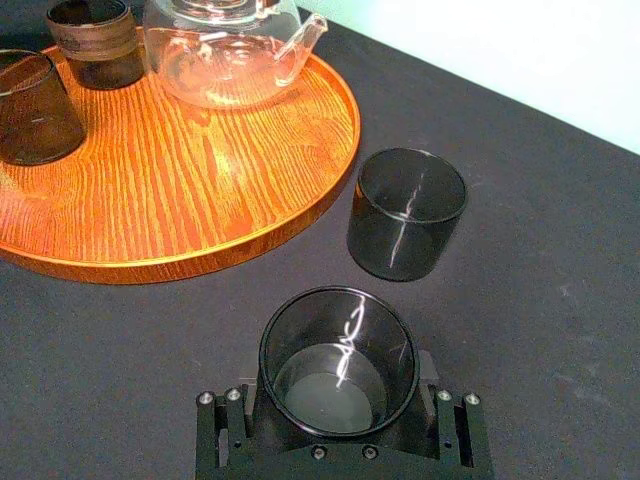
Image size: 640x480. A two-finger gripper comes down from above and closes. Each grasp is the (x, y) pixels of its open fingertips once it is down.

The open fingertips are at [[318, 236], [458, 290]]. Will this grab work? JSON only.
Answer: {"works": false, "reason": "slips"}

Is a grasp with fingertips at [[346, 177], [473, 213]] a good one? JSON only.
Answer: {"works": true}

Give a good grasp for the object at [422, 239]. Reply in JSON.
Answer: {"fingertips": [[338, 194], [470, 233]]}

